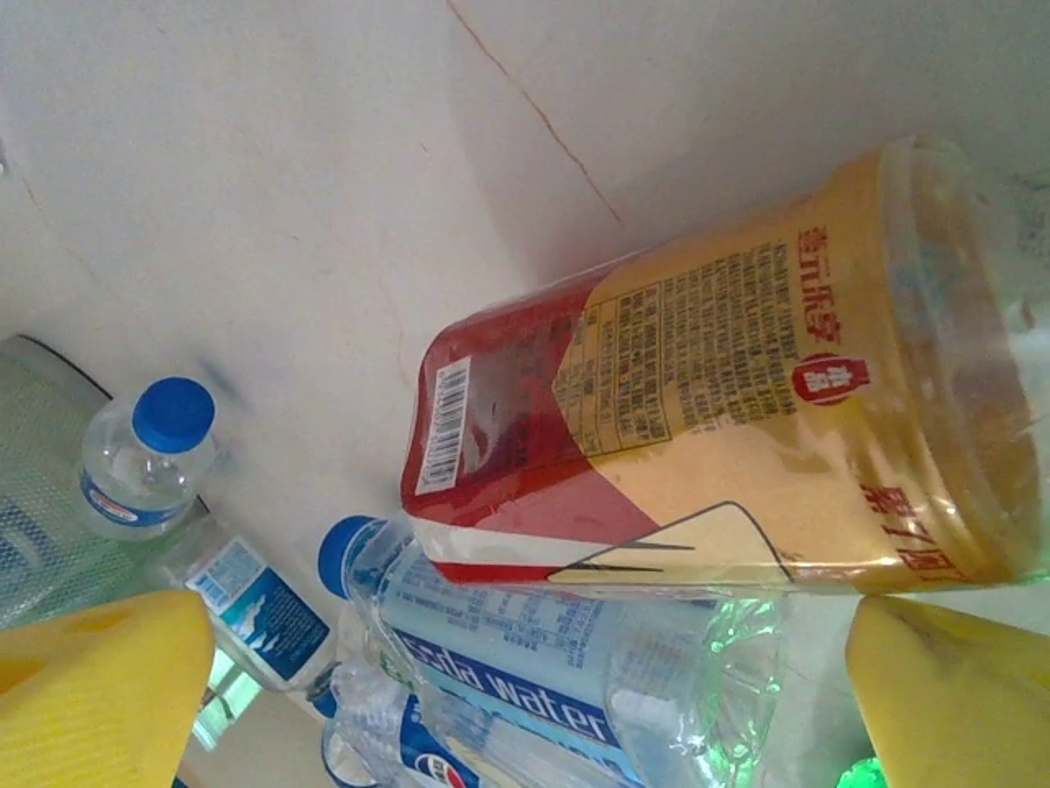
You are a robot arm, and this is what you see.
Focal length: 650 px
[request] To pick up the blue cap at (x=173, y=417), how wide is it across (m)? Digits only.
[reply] 0.032
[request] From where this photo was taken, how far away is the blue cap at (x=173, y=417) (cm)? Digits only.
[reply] 27.1
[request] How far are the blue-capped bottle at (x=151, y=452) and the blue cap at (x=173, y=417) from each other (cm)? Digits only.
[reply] 2.2
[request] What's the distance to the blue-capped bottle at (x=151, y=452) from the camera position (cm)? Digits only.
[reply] 27.9
